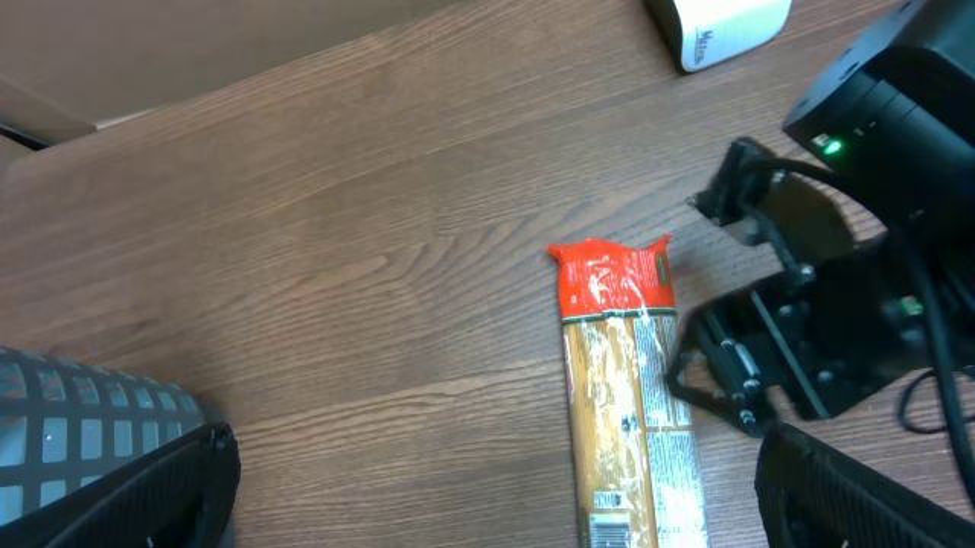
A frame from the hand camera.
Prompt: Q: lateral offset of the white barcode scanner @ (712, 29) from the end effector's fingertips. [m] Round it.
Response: right 0.18m

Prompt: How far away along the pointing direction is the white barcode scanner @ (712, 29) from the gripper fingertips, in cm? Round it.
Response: 37cm

